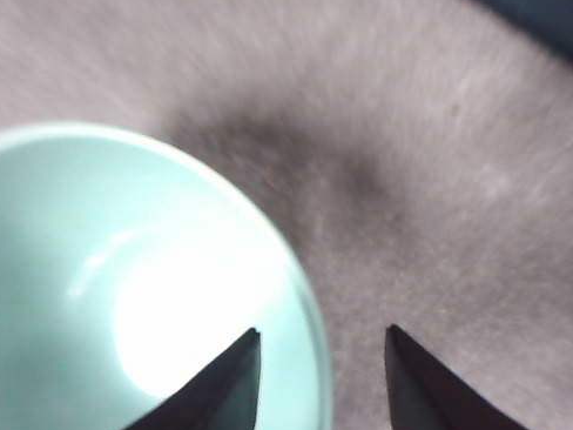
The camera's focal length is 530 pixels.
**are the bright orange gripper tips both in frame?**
Both tips are in frame, but they're dark, close to black, not orange.

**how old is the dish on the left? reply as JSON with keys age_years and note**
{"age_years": null, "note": "can't tell the dish's age from a photo"}

**Guess how far point (191, 422) is from the lens. Answer in a sentence.**
Its depth is about 0.083 m.

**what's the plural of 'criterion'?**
The plural of 'criterion' is 'criteria'.

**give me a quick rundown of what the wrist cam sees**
A pale green, rounded dish or bowl with a bright glare inside fills the lower left, on a mottled grey-brown surface. Two dark gripper fingertips come in from the bottom edge, one of them overlapping the dish. There's also a dark object cut off at the top right corner, and the whole shot is blurry.

**Any idea how far the teal bowl at (78, 314) is from the grey tabletop at (499, 173)? Answer in a sentence.**
That's roughly 0.136 m.

**What's the range from the camera to point (400, 237)? Tell me briefly.**
Depth: 0.160 m.

